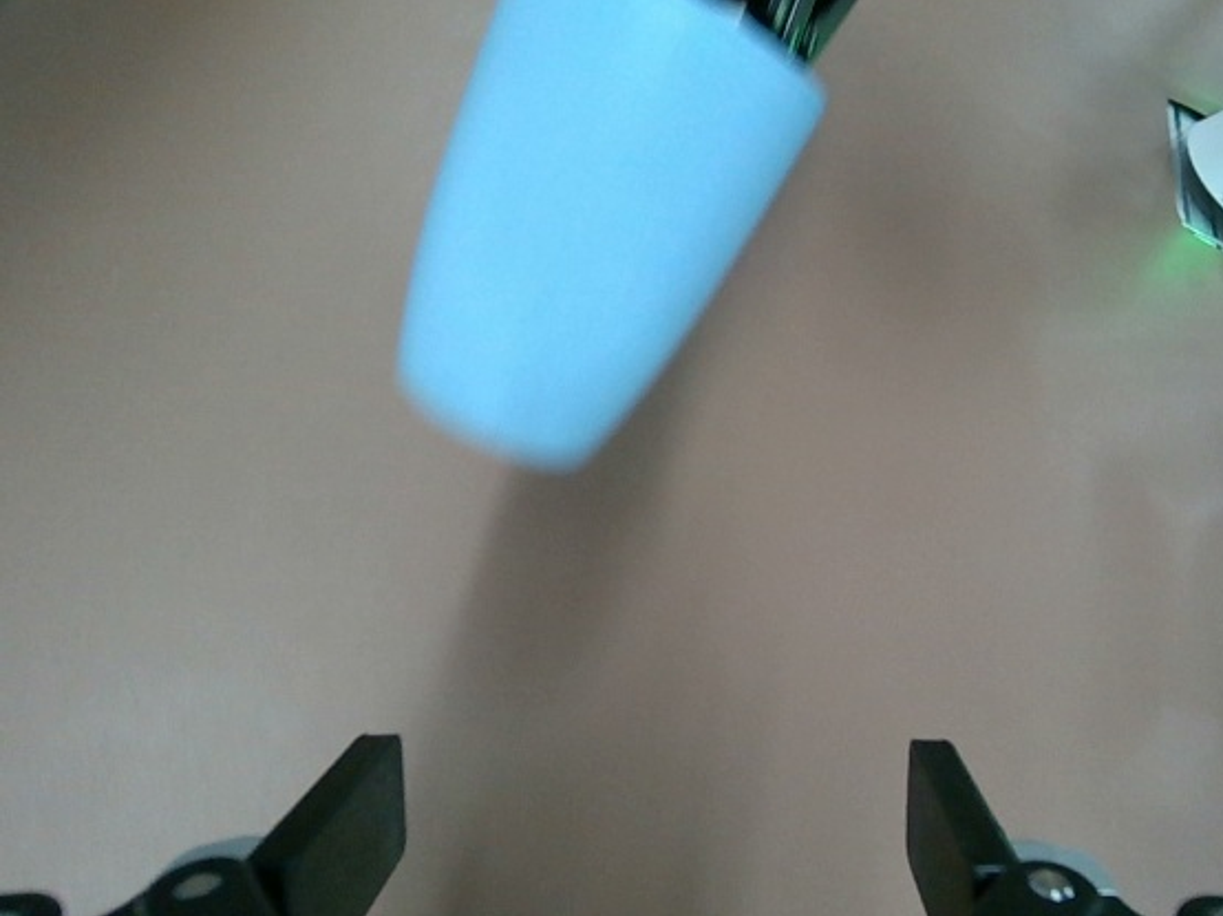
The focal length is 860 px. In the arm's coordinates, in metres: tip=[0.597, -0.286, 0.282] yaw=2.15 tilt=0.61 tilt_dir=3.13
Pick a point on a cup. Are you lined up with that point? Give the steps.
Cup: pixel (599, 201)
Where the gripper would land, going straight down: (477, 786)
Gap right in the image ≈ -0.013 m (as if seen from straight overhead; perspective puts the point's pixel right of the landing spot)
Gap up in the image ≈ 0.137 m
Image right, in the arm's axes = (cos(yaw), sin(yaw)) = (cos(2.15), sin(2.15)) = (-0.547, 0.837)
Image up, in the arm's axes = (-sin(yaw), cos(yaw)) = (-0.837, -0.547)
Move = gap right × image right + gap up × image up = -0.013 × (-0.547, 0.837) + 0.137 × (-0.837, -0.547) = (-0.108, -0.086) m
Goal = tip + move = (0.597, -0.286) + (-0.108, -0.086) = (0.489, -0.372) m
Distance to move = √((-0.108)² + (-0.086)²) = 0.138 m
Lined up (within 0.02 m)? 0.138 ≥ 0.02, so no
